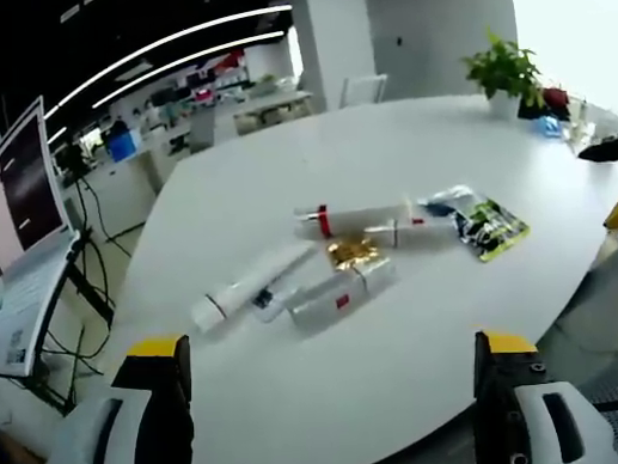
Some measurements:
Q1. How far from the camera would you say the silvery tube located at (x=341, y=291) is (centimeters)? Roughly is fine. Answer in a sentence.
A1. The camera is separated from the silvery tube located at (x=341, y=291) by 25 centimeters.

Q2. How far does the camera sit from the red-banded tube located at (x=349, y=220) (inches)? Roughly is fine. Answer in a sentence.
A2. From the lens, the red-banded tube located at (x=349, y=220) is about 13 inches away.

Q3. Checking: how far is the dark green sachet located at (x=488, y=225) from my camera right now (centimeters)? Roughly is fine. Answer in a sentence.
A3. The distance from the camera to the dark green sachet located at (x=488, y=225) is 30 centimeters.

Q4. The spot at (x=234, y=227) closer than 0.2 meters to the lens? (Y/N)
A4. N

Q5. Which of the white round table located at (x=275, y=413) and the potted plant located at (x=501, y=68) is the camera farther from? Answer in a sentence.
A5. Checking the white round table located at (x=275, y=413) against the potted plant located at (x=501, y=68), the farther from the camera turns out to be the potted plant.

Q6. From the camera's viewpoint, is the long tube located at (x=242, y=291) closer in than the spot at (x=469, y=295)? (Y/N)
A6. N

